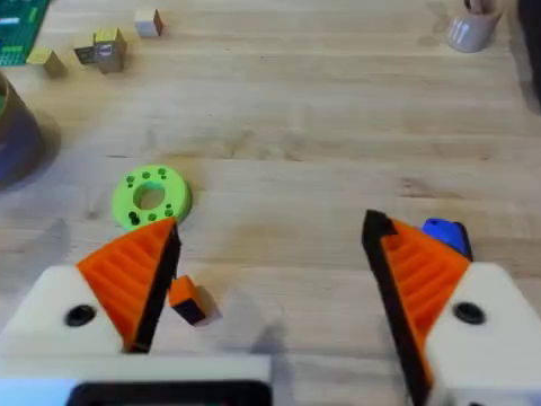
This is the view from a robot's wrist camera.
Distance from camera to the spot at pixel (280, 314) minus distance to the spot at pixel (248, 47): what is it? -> Approx. -7.1 inches
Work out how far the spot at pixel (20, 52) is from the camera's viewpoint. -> Approx. 25.0 inches
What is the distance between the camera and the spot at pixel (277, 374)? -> Approx. 16.3 inches
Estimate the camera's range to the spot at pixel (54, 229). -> Approx. 19.6 inches
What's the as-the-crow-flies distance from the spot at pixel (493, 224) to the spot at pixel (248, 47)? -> Approx. 16.3 inches
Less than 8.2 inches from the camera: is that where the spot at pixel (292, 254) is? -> No
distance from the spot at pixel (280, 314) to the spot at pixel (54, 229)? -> Approx. 11.4 inches
